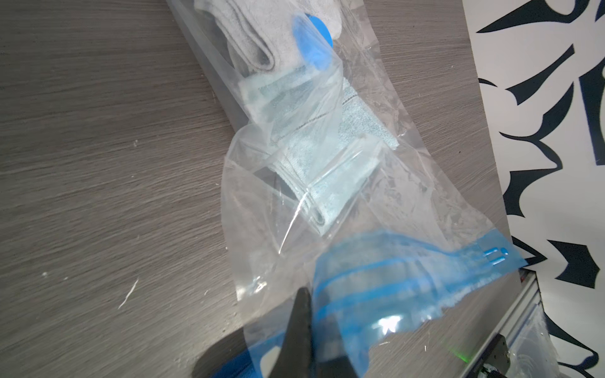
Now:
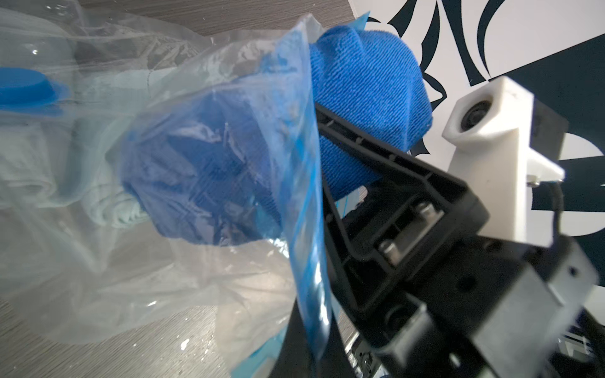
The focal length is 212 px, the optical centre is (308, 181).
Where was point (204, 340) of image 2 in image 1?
hidden
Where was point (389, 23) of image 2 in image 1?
[508, 89]
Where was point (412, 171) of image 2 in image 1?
moved
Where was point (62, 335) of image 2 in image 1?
[264, 327]
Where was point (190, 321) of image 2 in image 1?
hidden
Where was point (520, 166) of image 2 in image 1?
out of view
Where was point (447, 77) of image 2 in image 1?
[567, 151]
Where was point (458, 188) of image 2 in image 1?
moved
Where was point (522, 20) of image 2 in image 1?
out of view
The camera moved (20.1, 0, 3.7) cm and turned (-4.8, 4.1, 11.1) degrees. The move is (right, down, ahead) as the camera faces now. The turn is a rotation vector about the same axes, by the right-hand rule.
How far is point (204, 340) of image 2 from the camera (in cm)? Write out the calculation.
Match in image 1: hidden, so can't triangulate
Depth ~ 26.5 cm
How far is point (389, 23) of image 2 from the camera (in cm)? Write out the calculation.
Match in image 1: (508, 89)
Lens distortion: small, but non-square pixels can throw off triangulation
Depth ~ 45.8 cm
